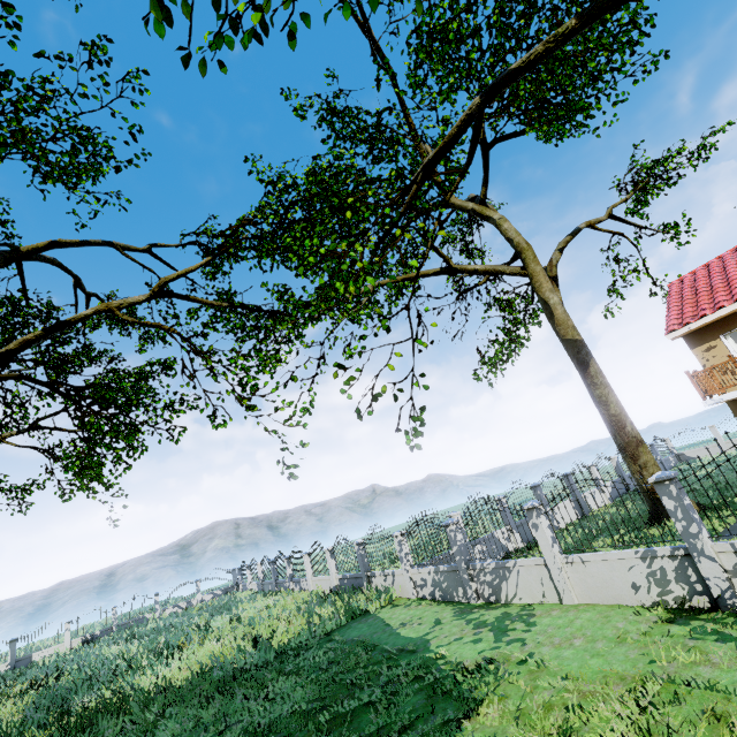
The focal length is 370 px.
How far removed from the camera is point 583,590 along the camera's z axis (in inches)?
344

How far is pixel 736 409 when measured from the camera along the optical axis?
13.9m

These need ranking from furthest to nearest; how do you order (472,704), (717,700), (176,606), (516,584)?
1. (176,606)
2. (516,584)
3. (472,704)
4. (717,700)

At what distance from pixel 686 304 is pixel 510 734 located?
17.7 meters

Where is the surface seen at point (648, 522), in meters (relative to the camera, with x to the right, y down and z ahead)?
(10.76, 5.90, 14.14)

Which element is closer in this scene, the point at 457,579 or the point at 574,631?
the point at 574,631

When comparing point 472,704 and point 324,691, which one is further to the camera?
point 324,691

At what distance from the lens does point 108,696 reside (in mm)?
11828

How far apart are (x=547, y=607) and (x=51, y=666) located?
91.8ft

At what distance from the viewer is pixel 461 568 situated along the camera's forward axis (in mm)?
11688

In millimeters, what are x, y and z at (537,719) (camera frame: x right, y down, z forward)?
(2298, 4776, 5020)

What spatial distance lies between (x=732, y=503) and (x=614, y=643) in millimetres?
12259

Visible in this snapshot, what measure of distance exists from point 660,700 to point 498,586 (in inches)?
249

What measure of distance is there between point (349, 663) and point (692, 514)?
8.22m

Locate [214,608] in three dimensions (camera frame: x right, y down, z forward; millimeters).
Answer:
(-10958, 17114, 26266)

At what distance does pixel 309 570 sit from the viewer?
21.2m

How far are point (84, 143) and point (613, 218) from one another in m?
25.7

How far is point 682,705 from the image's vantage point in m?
4.54

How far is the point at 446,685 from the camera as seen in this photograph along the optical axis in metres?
6.70

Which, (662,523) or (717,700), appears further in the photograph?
(662,523)

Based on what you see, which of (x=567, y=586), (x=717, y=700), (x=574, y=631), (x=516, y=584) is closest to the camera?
(x=717, y=700)

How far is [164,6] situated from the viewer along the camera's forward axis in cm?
349

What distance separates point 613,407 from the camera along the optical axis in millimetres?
15508
